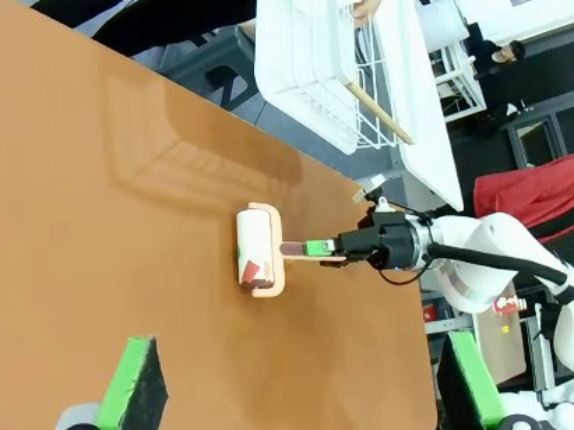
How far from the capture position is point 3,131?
447 mm

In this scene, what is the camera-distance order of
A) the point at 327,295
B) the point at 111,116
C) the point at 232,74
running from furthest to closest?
the point at 232,74 > the point at 327,295 > the point at 111,116

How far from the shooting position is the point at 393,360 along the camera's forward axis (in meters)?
1.053

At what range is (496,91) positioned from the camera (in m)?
4.105

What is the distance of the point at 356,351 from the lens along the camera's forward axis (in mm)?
928

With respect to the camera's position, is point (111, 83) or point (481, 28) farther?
point (481, 28)

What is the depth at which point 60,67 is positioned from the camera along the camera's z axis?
0.528m

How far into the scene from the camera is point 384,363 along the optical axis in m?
1.016

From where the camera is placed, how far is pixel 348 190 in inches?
42.50

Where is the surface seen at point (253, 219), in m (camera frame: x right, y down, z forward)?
(-0.047, 0.007, 0.703)

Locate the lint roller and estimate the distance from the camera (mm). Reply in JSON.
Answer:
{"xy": [259, 251], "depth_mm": 689}

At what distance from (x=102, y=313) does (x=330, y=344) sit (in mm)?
459

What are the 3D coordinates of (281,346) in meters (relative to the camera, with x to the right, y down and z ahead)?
(-0.009, 0.197, 0.740)

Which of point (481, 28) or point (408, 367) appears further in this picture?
point (481, 28)

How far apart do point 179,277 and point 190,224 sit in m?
0.077

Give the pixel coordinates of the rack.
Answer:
(324, 18)

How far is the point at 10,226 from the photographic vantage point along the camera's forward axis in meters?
0.433

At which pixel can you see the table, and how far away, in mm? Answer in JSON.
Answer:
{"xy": [59, 186], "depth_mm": 493}

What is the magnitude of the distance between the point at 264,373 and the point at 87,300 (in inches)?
11.77

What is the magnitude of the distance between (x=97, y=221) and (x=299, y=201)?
1.421ft
